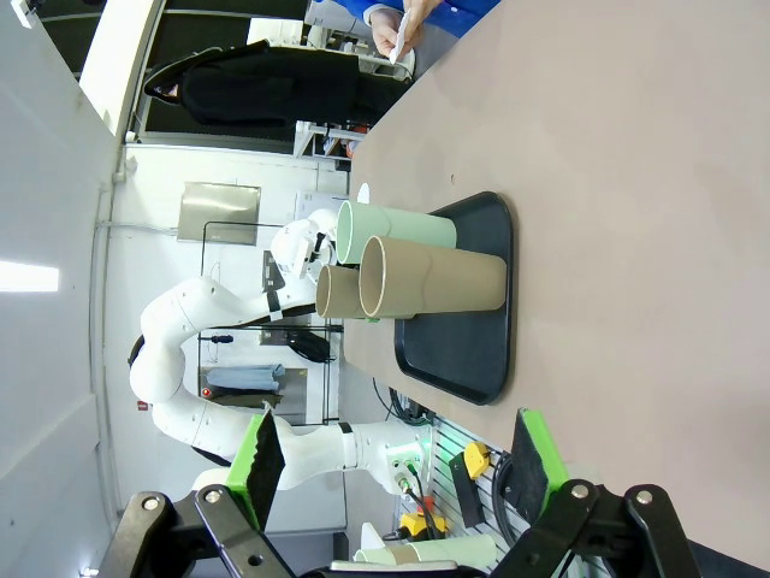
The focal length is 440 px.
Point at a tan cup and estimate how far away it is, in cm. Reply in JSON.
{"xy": [407, 279], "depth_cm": 43.2}
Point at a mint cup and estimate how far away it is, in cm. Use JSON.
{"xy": [362, 222], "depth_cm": 54.6}
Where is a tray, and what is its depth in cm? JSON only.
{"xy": [455, 352], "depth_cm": 60.6}
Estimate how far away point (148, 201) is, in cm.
376.4
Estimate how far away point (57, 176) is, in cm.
239.3
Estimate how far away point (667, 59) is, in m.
0.269
